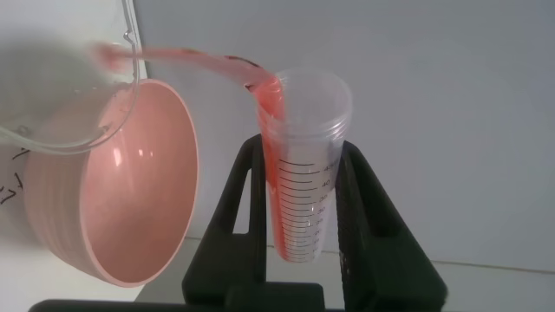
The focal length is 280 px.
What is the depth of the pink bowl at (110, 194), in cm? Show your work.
True size ≈ 13.6 cm
Edges: (47, 245), (196, 148)
Size in the image = √((196 - 47)² + (245 - 148)²) = 178 px
Distance from the camera = focal length × true size / size in the image = 280 × 13.6 / 178 = 21.4 cm
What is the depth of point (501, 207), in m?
0.34
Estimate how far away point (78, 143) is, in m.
0.14
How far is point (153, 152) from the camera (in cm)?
25.8
